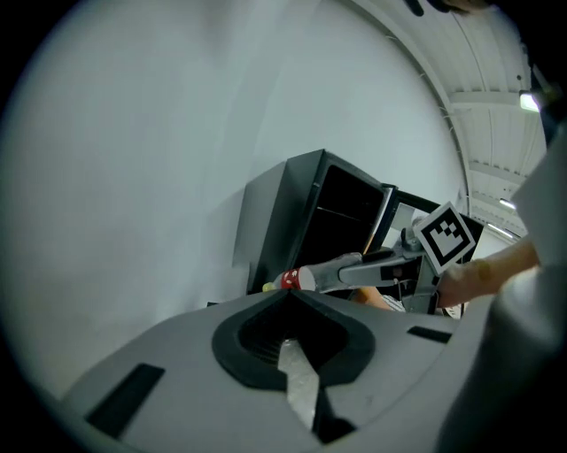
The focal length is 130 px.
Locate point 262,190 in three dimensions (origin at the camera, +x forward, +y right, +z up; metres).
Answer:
(0.685, -0.123, 0.181)

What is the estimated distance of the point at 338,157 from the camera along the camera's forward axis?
377 millimetres

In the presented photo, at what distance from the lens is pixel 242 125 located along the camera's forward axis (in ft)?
1.62

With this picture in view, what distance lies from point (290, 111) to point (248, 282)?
3.574 ft

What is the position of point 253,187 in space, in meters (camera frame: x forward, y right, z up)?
(0.664, -0.166, 0.196)

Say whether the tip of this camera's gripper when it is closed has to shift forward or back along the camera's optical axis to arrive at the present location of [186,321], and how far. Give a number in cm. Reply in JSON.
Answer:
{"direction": "back", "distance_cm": 5.9}

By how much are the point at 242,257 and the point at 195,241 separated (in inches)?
11.77

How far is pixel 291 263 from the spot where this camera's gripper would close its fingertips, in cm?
36.4

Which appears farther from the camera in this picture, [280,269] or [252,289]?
[252,289]

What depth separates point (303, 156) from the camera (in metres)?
0.48

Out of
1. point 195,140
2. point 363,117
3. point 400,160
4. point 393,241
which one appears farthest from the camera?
point 393,241

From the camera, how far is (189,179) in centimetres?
48.2

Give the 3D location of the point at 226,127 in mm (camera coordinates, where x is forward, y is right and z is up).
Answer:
(473, -257, 419)

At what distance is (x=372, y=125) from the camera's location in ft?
2.30

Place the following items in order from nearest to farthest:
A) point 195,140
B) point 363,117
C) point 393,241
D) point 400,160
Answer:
point 195,140
point 363,117
point 400,160
point 393,241

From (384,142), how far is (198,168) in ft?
3.93

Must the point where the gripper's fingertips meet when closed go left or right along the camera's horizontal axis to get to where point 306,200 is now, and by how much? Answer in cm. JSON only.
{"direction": "right", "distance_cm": 5.4}

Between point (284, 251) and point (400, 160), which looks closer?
point (284, 251)

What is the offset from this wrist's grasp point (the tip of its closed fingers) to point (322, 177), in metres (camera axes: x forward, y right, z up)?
(0.273, 0.103, 0.197)

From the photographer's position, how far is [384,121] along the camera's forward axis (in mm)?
712

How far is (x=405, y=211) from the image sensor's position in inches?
17.17

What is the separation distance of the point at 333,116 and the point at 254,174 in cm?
57.4

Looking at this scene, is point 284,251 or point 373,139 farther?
point 373,139

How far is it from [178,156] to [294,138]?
0.55 m

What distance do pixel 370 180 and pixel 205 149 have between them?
2.216ft

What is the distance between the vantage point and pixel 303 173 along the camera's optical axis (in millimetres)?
455

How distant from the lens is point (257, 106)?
1.586 feet
